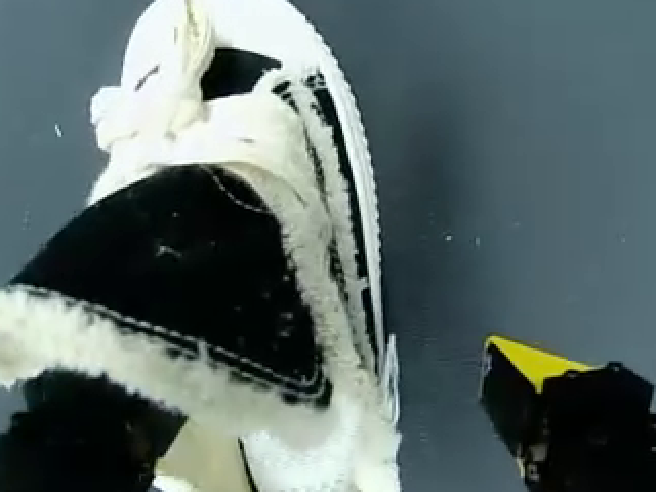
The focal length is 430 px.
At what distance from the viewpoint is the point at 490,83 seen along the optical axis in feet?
0.614

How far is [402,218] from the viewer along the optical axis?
0.191m

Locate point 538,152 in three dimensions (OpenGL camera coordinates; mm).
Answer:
(102, 42, -188)

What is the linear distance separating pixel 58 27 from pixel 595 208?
1.033 ft

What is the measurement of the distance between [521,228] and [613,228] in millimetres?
56

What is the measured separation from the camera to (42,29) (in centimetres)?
19.3

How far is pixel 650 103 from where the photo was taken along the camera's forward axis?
18.5cm

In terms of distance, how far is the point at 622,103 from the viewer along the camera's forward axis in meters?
0.185

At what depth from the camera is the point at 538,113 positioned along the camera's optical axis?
0.613 feet

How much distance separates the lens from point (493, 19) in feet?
0.609

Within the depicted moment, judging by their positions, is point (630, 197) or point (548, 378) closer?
point (548, 378)

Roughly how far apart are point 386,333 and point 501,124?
11.2cm

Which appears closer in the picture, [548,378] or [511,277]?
[548,378]

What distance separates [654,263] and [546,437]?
0.186 metres

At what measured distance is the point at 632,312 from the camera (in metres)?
0.189

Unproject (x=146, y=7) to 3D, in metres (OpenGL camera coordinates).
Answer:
(-0.099, 0.125, -0.191)
